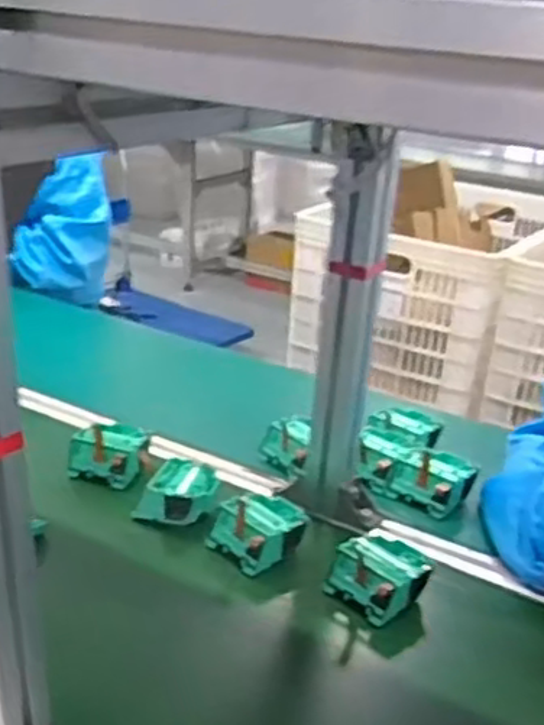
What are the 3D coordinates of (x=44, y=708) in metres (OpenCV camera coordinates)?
(-0.151, 0.228, 0.531)

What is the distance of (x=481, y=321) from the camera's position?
65.05 inches

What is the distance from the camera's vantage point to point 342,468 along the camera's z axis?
86.5 cm

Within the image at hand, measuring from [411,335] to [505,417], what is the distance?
0.243 metres

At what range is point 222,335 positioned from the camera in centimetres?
285.4

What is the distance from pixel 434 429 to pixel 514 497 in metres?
0.172

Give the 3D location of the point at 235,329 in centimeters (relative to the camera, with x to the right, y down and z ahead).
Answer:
(-12.3, -9.1, 291.4)

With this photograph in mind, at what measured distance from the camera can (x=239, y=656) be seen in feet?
2.160

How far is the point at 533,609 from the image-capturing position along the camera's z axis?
0.742 metres

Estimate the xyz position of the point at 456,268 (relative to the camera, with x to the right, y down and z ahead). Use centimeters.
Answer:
(33.7, -15.8, 163.6)

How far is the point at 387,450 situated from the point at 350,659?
0.951 feet

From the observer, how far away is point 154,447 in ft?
3.117

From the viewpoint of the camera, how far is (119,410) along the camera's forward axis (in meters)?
1.576

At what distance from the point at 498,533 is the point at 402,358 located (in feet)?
3.160

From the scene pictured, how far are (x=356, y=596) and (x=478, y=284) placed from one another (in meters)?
0.992

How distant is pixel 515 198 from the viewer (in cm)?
210.0

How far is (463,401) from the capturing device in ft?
5.591
